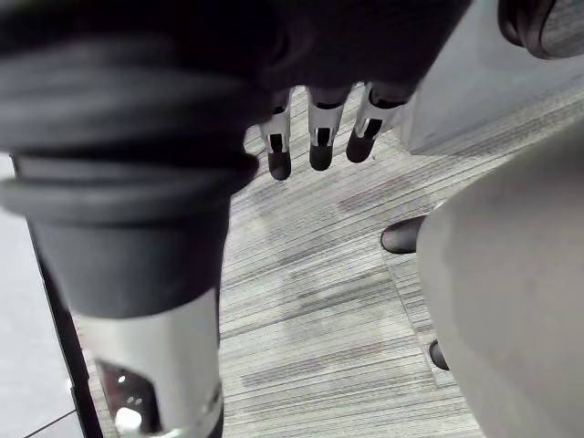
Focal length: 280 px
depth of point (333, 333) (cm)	66
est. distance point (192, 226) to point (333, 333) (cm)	67
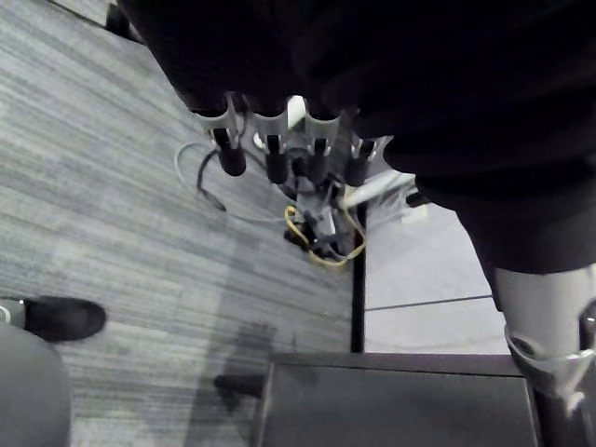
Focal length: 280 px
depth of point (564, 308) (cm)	6
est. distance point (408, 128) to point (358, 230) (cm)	103
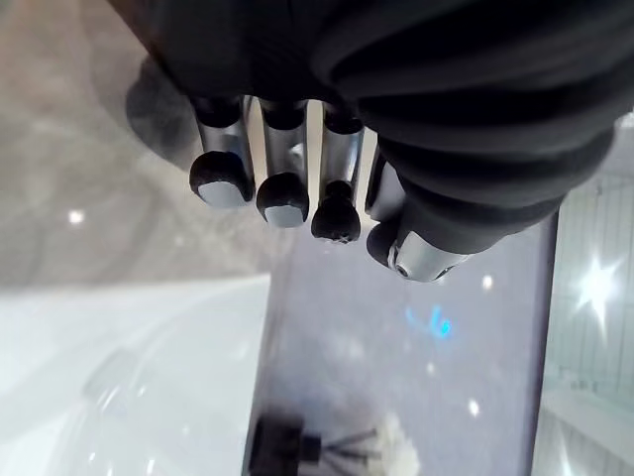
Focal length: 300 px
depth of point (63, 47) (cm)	11
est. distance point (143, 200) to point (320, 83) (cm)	13
